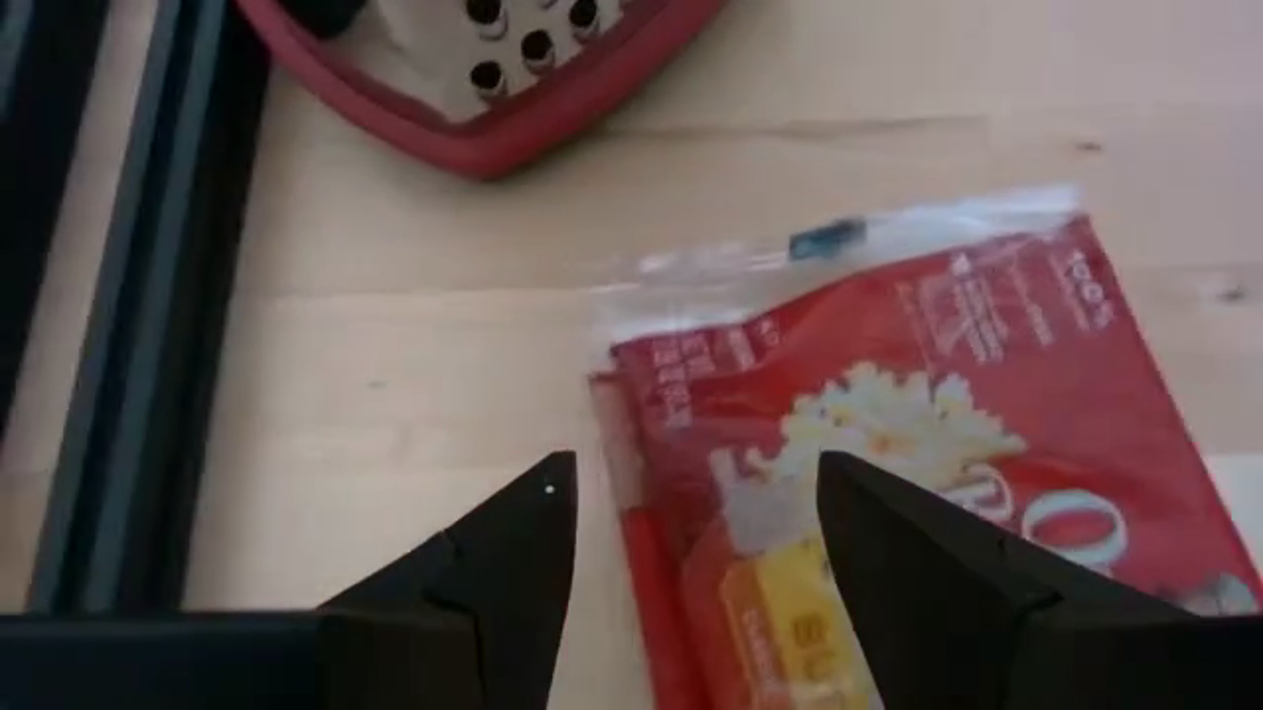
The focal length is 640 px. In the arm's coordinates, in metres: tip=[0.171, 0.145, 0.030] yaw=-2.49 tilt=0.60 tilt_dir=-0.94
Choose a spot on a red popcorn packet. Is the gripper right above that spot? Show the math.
Red popcorn packet: at (1023, 430)
Going straight down, the gripper lands at: (677, 488)
Error right in the image: about 0.068 m
Error up in the image: about 0.008 m
Image right, in the arm's axes = (cos(yaw), sin(yaw)) = (cos(-2.49), sin(-2.49)) = (-0.795, -0.606)
Image up, in the arm's axes = (-sin(yaw), cos(yaw)) = (0.606, -0.795)
Move = error right * image right + error up * image up = 0.068 * (-0.795, -0.606) + 0.008 * (0.606, -0.795) = (-0.049, -0.048) m
Target = tip + move = (0.171, 0.145) + (-0.049, -0.048) = (0.122, 0.097) m
Length of the move = sqrt((-0.049)^2 + (-0.048)^2) = 0.069 m
Lined up (within 0.02 m)? 0.069 >= 0.02, so no
